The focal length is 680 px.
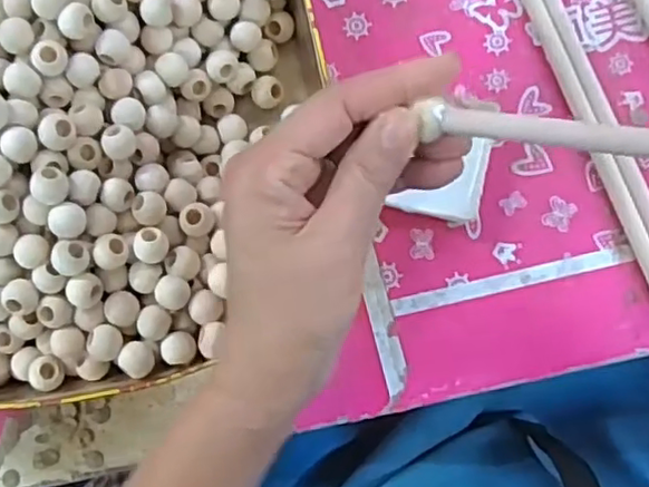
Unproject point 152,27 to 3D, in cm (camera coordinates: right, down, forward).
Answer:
(-9.9, -12.3, 37.3)

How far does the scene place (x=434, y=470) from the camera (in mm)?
454

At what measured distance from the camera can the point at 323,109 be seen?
0.850ft

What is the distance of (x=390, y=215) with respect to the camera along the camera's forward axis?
42.5 centimetres

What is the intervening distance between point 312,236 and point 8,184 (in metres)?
0.19

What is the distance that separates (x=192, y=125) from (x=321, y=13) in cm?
11.6

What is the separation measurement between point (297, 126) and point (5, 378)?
0.801ft

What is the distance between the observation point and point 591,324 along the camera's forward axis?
42.2 centimetres

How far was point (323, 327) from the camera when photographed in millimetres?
261

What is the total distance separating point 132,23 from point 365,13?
0.492 feet

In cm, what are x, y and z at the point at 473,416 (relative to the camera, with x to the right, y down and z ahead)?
(10.3, 12.4, 51.5)

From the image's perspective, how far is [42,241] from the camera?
1.159ft

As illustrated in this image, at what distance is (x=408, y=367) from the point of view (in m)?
0.41

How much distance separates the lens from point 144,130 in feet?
1.22

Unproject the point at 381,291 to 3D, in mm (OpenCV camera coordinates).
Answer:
(32, 29, 418)

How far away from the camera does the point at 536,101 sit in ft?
1.42

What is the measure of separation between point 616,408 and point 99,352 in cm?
36.6

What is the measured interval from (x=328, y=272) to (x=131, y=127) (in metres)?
0.17
